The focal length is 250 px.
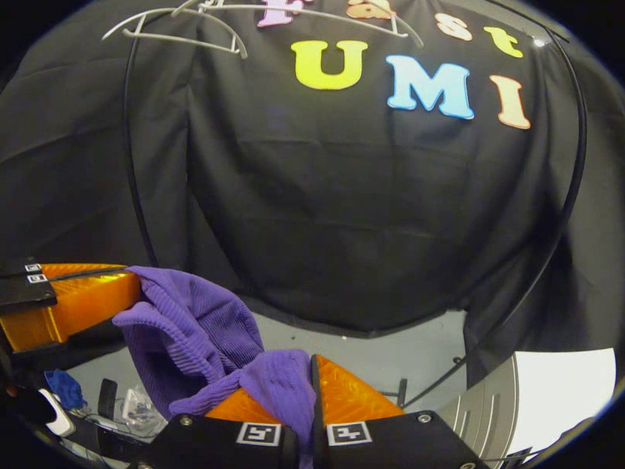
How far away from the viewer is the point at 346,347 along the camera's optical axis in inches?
40.49

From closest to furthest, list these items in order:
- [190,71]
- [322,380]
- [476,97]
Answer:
[322,380] < [476,97] < [190,71]

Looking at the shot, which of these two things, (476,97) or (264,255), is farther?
(264,255)

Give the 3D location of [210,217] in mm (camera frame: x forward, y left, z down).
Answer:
(1065, 463, -93)

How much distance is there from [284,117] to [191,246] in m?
0.794

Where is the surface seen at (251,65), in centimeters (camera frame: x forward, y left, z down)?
(78.2, 24.6, -80.1)

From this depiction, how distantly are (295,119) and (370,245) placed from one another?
2.069 ft

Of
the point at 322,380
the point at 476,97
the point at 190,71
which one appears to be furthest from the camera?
the point at 190,71

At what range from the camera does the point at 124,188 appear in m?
0.766

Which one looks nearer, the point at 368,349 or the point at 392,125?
the point at 392,125

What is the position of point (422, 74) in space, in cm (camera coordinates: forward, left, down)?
(68.8, -42.3, -69.2)

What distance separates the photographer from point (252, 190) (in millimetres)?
968

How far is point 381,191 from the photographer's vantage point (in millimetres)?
887

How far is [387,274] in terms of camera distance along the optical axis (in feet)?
3.318

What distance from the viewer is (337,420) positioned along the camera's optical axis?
6.7 centimetres

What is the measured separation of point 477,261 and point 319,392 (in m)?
1.147

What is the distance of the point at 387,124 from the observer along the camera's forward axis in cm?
79.6

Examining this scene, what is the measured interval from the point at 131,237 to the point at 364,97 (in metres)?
1.122

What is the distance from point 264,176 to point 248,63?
588mm

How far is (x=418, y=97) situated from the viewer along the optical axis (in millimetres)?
729

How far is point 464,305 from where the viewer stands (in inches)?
42.08

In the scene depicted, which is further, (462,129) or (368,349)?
(368,349)

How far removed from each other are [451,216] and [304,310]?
2.713ft
